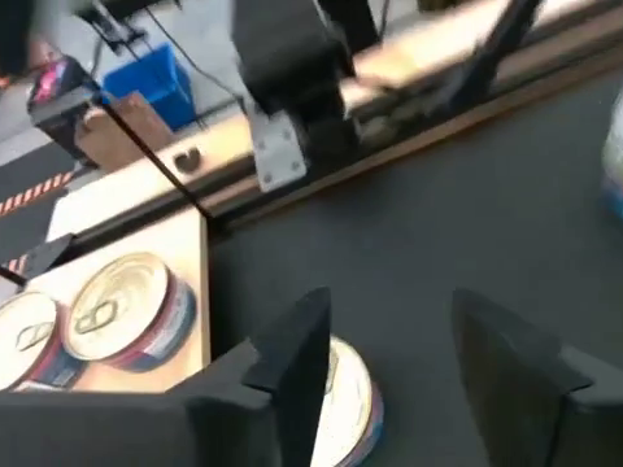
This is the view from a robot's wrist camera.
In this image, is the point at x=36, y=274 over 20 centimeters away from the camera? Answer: yep
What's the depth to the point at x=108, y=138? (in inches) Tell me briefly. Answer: The point at x=108, y=138 sits 71 inches from the camera.
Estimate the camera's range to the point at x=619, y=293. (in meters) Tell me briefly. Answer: The distance from the camera to the point at x=619, y=293 is 0.26 meters.
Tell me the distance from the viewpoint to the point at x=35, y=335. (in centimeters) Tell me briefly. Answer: The z-distance from the camera to the point at x=35, y=335 is 34 centimeters.
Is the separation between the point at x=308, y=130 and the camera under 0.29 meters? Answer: nope
